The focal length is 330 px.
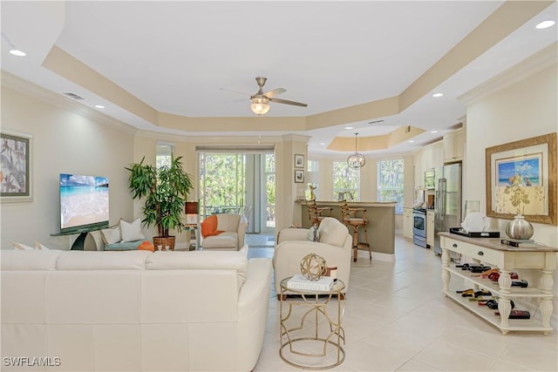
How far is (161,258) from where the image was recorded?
2.36 meters

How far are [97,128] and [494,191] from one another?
18.8 ft

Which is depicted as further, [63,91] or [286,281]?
[63,91]

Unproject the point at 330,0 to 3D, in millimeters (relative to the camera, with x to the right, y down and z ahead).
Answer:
(411, -1470, 2646)

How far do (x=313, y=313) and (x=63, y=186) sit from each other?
3535mm

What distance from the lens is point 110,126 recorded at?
19.0ft

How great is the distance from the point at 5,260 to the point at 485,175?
4.79 metres

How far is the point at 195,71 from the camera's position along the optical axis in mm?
4246

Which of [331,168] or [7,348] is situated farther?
[331,168]

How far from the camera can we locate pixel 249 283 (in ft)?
8.24

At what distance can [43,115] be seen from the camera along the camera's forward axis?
4164mm

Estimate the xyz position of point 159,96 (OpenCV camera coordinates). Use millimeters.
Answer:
(-1905, -1438, 5352)

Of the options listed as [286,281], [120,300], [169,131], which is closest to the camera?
[120,300]

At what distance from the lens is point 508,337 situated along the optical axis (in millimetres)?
3018

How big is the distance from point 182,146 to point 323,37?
16.4ft

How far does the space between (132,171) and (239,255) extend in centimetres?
481

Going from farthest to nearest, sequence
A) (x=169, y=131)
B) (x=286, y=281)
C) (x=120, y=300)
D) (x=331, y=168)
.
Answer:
(x=331, y=168) > (x=169, y=131) > (x=286, y=281) > (x=120, y=300)

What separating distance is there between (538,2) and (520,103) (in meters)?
1.35

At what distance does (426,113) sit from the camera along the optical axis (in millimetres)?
5293

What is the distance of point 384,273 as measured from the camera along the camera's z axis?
17.6ft

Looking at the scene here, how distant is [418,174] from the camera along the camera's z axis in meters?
8.80

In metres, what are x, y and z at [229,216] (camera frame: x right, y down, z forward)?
(-1.01, 0.62, 6.82)

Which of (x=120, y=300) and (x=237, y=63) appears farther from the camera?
(x=237, y=63)
